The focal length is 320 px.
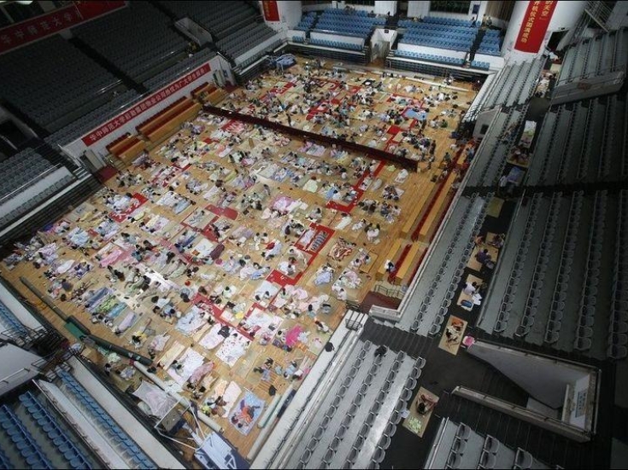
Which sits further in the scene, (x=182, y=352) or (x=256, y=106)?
(x=256, y=106)

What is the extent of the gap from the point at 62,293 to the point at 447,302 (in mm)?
16724

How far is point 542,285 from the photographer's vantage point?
10.3 metres

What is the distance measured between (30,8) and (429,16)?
1124 inches

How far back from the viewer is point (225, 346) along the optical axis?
1263cm

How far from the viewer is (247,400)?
11289 mm

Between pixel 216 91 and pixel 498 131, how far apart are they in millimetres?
19900

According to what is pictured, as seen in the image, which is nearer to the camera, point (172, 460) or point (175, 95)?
point (172, 460)

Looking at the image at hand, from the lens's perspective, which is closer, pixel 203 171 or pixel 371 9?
pixel 203 171

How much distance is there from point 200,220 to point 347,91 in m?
14.8

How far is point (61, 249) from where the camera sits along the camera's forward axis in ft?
55.0

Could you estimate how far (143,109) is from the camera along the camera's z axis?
71.8ft

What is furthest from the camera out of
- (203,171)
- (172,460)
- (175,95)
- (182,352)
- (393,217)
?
(175,95)

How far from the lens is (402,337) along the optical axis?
10.8 meters

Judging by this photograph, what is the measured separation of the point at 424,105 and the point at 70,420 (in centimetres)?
2404

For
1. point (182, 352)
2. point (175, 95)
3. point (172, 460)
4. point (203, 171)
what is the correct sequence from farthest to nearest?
point (175, 95) > point (203, 171) > point (182, 352) > point (172, 460)

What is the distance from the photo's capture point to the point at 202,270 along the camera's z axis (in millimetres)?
15057

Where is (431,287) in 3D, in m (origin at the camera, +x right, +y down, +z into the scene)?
(4.36, 1.97, 11.80)

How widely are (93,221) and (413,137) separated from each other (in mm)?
18952

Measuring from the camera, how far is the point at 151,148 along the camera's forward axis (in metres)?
21.7

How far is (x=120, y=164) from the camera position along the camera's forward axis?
814 inches

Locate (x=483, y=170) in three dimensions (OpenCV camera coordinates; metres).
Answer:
(8.47, -3.25, 15.84)

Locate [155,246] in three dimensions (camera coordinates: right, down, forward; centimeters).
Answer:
(-795, 60, 1627)
